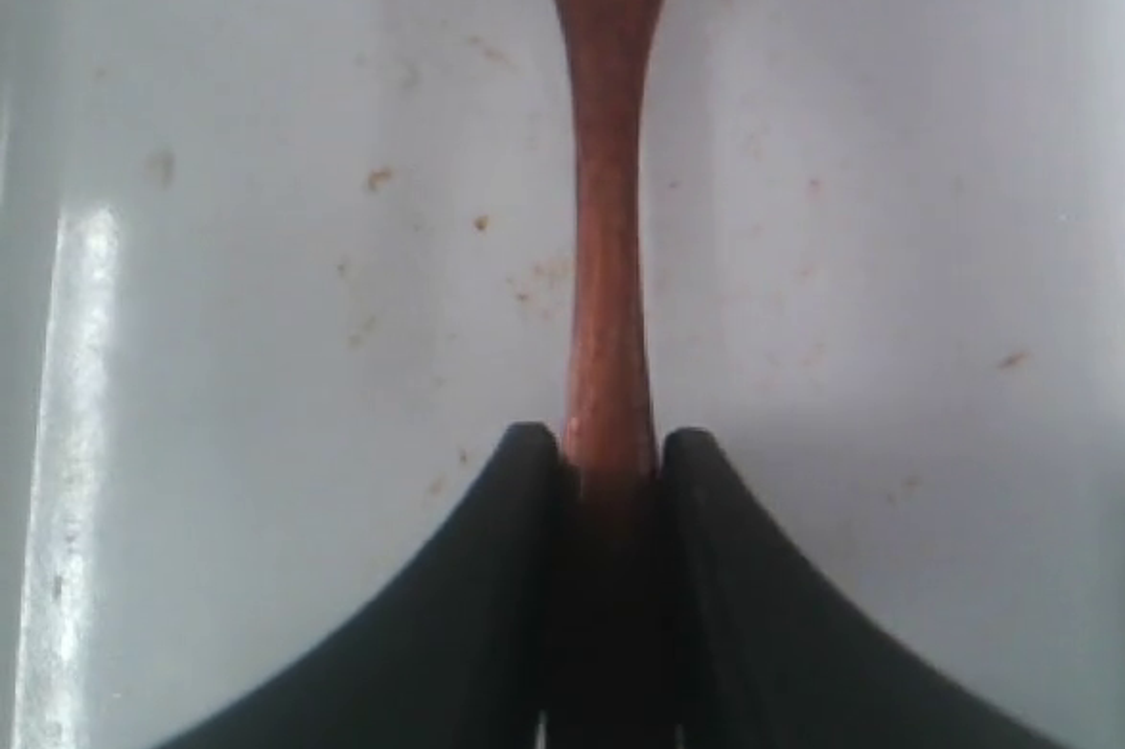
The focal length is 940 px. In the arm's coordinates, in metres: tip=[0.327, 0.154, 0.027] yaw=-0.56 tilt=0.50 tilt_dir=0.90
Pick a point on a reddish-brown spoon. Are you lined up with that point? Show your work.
Reddish-brown spoon: pixel (610, 249)
Spot straight below the gripper: (606, 534)
Gap right in the picture ≈ -0.002 m
Gap up in the picture ≈ 0.033 m
Picture right, in the arm's axes = (cos(yaw), sin(yaw)) = (cos(-0.56), sin(-0.56)) = (0.847, -0.531)
Picture up, in the arm's axes = (-sin(yaw), cos(yaw)) = (0.531, 0.847)
Move = gap right × picture right + gap up × picture up = -0.002 × (0.847, -0.531) + 0.033 × (0.531, 0.847) = (0.016, 0.029) m
Goal = tip + move = (0.327, 0.154) + (0.016, 0.029) = (0.343, 0.183) m
Length of the move = √(0.016² + 0.029²) = 0.033 m
Lined up (within 0.02 m)? 0.033 ≥ 0.02, so no
